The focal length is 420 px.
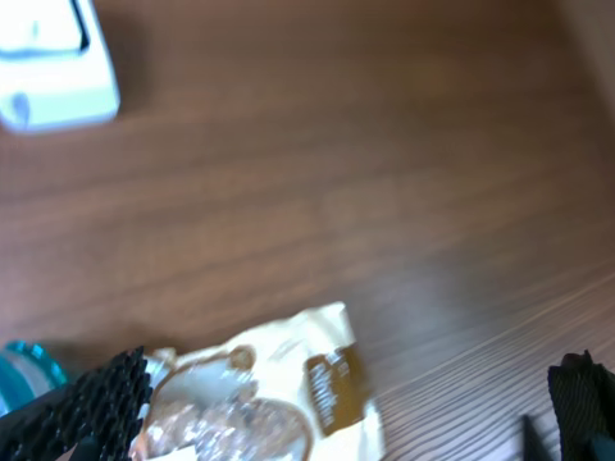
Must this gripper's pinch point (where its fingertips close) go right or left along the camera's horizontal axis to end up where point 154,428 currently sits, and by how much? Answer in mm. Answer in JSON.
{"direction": "left", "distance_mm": 123}

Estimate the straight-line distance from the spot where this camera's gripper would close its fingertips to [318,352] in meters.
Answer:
0.298

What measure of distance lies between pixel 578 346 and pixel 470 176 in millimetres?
258

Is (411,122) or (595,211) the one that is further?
(595,211)

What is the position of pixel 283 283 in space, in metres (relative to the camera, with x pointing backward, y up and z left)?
(-0.412, -0.052, 0.022)

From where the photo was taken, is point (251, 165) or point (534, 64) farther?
point (534, 64)

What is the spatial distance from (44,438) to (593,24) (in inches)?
35.16

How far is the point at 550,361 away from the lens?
47.7cm

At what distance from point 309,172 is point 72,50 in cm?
23.1

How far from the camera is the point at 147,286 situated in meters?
0.378

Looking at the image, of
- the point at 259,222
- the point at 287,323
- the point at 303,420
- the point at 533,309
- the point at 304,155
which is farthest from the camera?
the point at 533,309

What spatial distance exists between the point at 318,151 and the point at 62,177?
0.797 ft

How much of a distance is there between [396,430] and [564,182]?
425 mm

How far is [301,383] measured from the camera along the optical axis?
365 millimetres

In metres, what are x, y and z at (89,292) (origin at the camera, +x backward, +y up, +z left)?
(-0.364, -0.052, 0.181)

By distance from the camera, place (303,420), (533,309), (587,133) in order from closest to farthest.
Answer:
(303,420) → (533,309) → (587,133)

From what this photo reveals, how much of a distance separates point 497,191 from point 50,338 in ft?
1.661

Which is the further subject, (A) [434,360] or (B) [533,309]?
(B) [533,309]

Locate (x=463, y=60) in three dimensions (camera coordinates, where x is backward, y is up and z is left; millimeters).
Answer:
(-572, 243, -222)

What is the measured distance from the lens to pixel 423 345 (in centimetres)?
43.6

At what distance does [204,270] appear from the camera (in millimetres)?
394

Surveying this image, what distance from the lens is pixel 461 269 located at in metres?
0.476

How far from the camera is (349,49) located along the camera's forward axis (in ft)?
1.693

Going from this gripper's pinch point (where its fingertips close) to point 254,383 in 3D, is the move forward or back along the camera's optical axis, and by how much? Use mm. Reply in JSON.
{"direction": "forward", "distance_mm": 261}

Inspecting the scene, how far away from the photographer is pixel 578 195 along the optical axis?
570 mm

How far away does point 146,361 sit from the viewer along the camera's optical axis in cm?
34.4

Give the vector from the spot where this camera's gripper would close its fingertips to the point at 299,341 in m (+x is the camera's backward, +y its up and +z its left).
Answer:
(-0.286, -0.067, 0.015)
